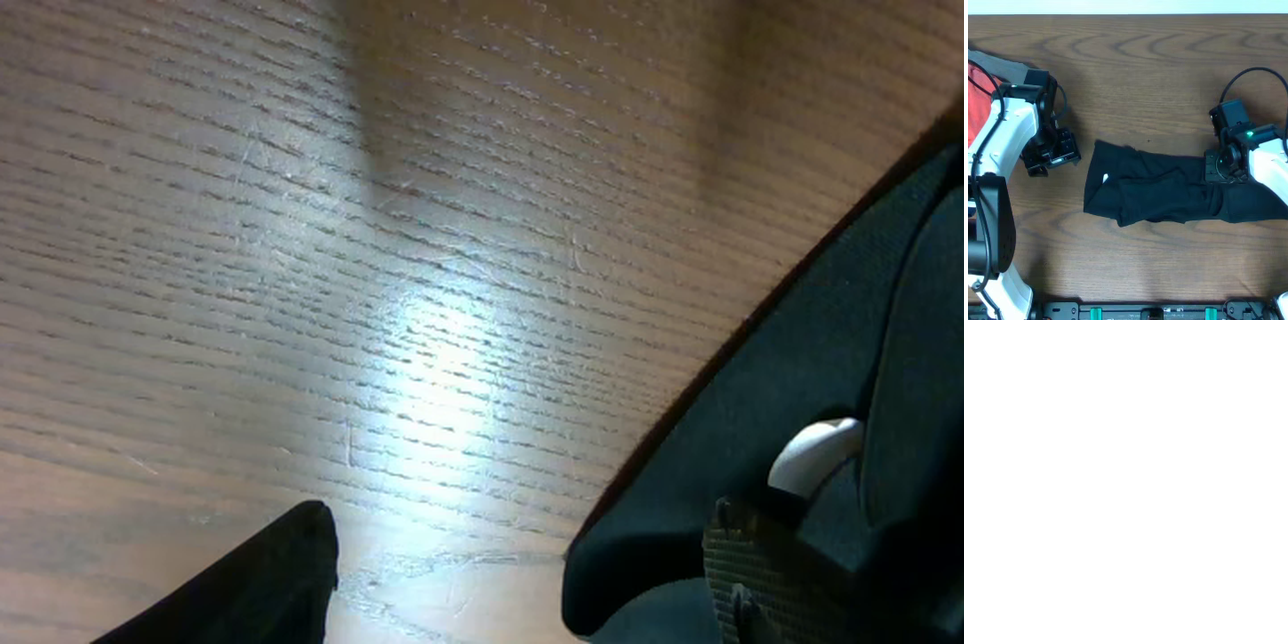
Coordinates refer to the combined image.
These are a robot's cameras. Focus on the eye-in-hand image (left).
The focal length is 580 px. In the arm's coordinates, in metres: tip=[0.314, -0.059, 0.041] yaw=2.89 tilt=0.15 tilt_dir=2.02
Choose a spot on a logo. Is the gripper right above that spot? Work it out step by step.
Logo: at (816, 453)
Where the gripper would land: (497, 341)
Offset right in the image ~ 0.090 m
Offset up in the image ~ -0.039 m
Image right, in the arm's axes = (cos(yaw), sin(yaw)) = (cos(2.89), sin(2.89)) = (-0.969, 0.249)
Image up, in the arm's axes = (-sin(yaw), cos(yaw)) = (-0.249, -0.969)
Move = offset right * image right + offset up * image up = 0.090 * (-0.969, 0.249) + (-0.039) * (-0.249, -0.969) = (-0.077, 0.060) m
Goal = tip + move = (0.314, -0.059) + (-0.077, 0.060) = (0.237, 0.001) m
Length of the move = sqrt((-0.077)**2 + 0.060**2) = 0.098 m
Lined up (within 0.02 m)? 0.098 >= 0.02, so no
